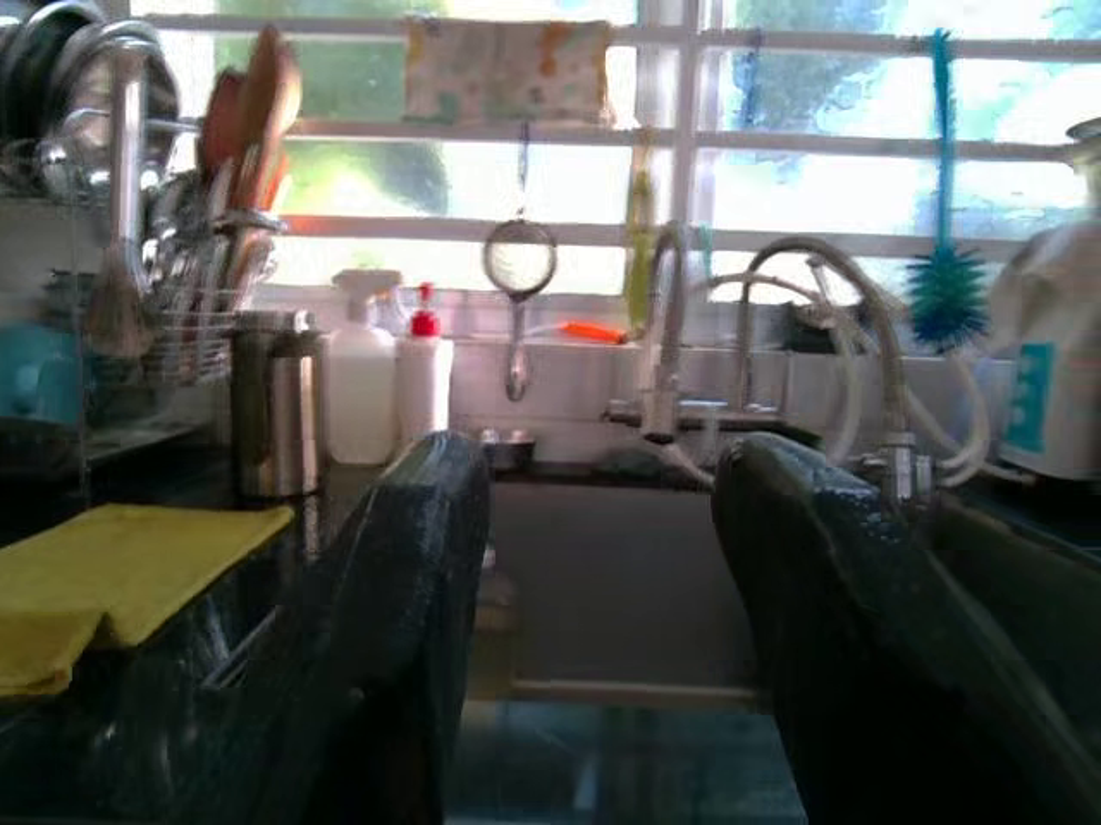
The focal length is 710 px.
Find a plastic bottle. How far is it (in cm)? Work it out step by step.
Location: (362, 411)
Opposite edges: (360, 463), (364, 270)
Size in pixels = sqrt((364 - 360)**2 + (463 - 270)**2) = 193 px
Actual size ~ 19.4 cm
Depth = focal length * actual size / size in pixels = 710 * 19.4 / 193 = 71.4 cm
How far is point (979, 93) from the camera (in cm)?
76.0
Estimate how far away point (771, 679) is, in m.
0.081
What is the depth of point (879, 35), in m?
0.748
